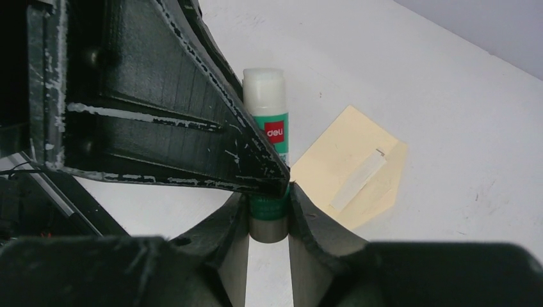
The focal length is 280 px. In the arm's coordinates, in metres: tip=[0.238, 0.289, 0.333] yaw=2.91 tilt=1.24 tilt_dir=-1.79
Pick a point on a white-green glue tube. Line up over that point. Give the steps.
White-green glue tube: at (264, 96)
Going straight down, the gripper lands at: (269, 188)
Gap right in the image: about 0.001 m
Gap up in the image: about 0.023 m
Image right, in the arm's axes = (cos(yaw), sin(yaw)) = (cos(2.91), sin(2.91)) = (-0.973, 0.230)
Image up, in the arm's axes = (-sin(yaw), cos(yaw)) = (-0.230, -0.973)
Move = gap right * image right + gap up * image up = 0.001 * (-0.973, 0.230) + 0.023 * (-0.230, -0.973) = (-0.006, -0.022) m
Target = tip + move = (0.238, 0.289) + (-0.006, -0.022) = (0.232, 0.267) m
Distance to move = sqrt((-0.006)^2 + (-0.022)^2) = 0.023 m
Lined up before moving (within 0.02 m)? 0.023 >= 0.02, so no
